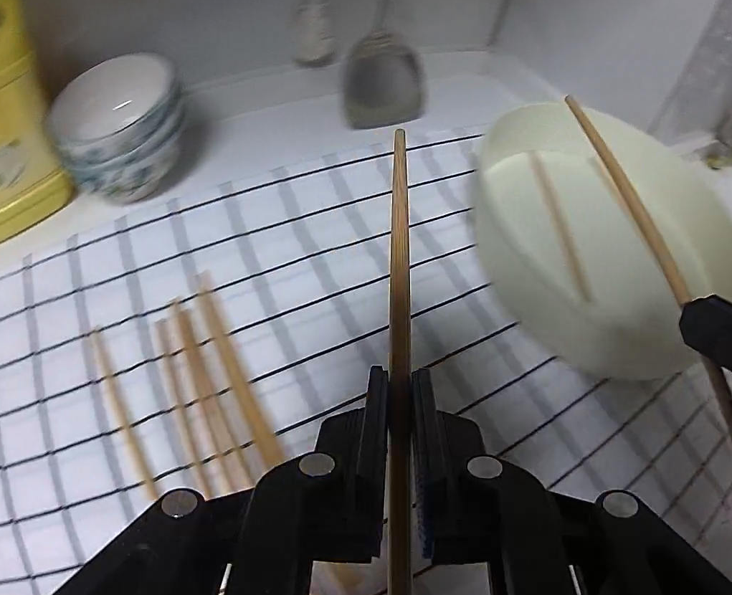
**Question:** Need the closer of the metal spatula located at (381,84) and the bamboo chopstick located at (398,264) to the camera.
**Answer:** The bamboo chopstick.

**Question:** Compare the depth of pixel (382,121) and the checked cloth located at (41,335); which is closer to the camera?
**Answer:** The checked cloth located at (41,335).

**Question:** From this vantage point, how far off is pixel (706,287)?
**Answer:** ~34.5 cm.

